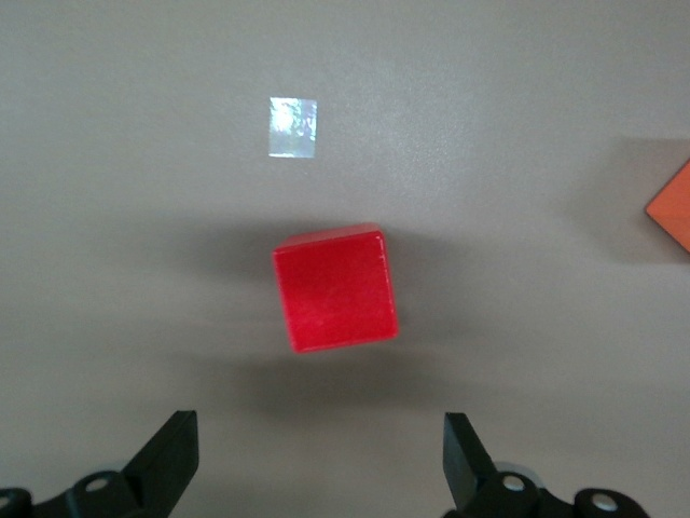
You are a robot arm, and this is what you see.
[request] Please estimate how far pixel column 651, row 432 lies from the deep red block located at column 334, row 288. No need to be exact.
[reply] About 22 cm apart.
[request] Give the depth of pixel column 585, row 411 relative to the camera. No need to be exact.
[reply] The camera is 25 cm from pixel column 585, row 411.
[request] How far is pixel column 585, row 411 away from pixel column 169, row 372? No need to be exact.
[reply] Estimated: 25 cm.
